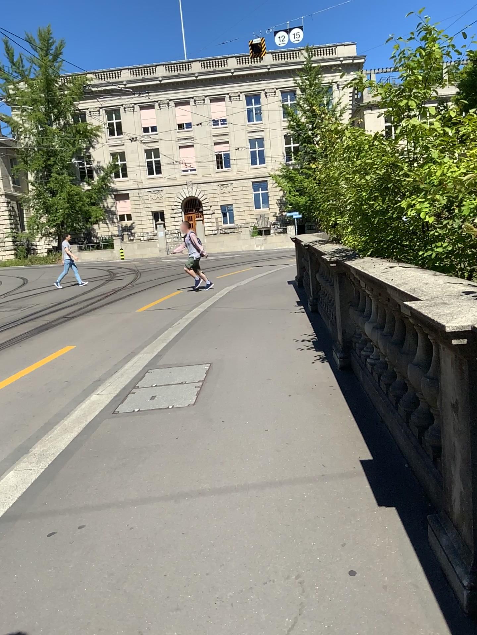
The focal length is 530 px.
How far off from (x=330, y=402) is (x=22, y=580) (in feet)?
8.40

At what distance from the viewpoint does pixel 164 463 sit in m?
3.36

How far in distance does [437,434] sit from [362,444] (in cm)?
77

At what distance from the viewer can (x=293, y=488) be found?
285 cm

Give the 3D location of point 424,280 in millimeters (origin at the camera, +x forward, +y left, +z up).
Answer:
(2539, -885, 169)

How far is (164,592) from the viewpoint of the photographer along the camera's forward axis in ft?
7.04

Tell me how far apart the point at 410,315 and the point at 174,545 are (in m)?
1.50

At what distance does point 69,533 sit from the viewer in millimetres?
2680

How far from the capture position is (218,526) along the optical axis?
258 cm

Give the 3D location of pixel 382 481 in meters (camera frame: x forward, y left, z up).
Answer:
(2.80, -0.75, -0.87)

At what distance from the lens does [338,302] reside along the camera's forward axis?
4.98 metres

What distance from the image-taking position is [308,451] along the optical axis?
3.29 metres

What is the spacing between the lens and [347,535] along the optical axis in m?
2.38

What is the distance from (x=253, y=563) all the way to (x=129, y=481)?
3.79 feet

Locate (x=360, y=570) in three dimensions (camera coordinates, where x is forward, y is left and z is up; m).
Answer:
(2.14, -0.49, -1.03)

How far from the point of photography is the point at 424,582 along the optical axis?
2045 mm

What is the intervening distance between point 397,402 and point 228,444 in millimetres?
1132
